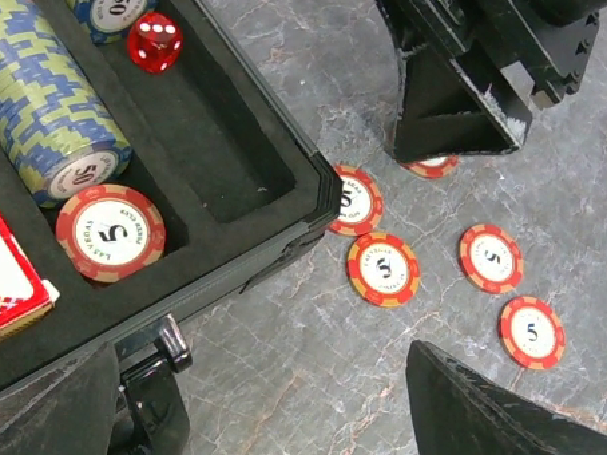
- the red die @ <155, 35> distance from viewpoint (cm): 24
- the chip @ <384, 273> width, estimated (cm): 4
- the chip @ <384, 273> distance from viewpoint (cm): 29
